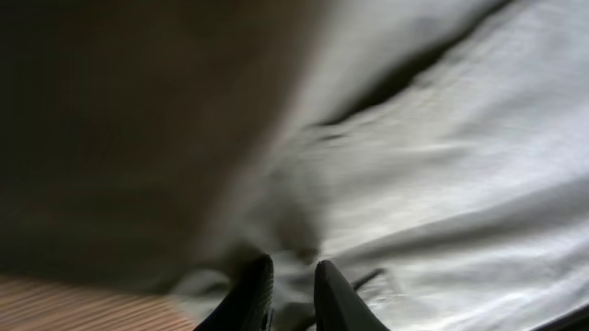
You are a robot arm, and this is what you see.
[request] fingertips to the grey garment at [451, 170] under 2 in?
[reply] no
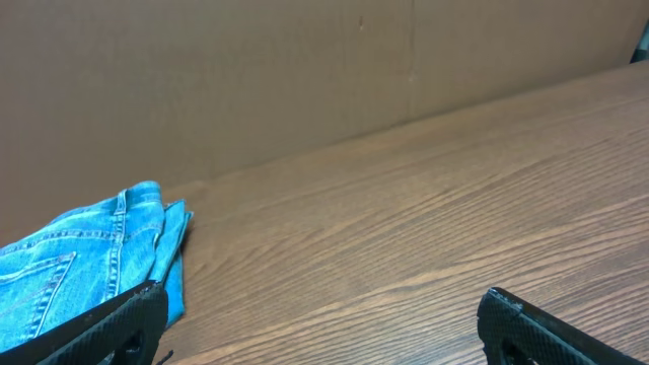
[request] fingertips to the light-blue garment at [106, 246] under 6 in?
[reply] no
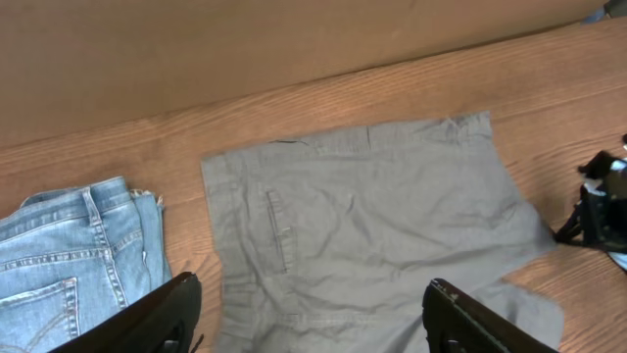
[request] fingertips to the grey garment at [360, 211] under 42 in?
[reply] yes
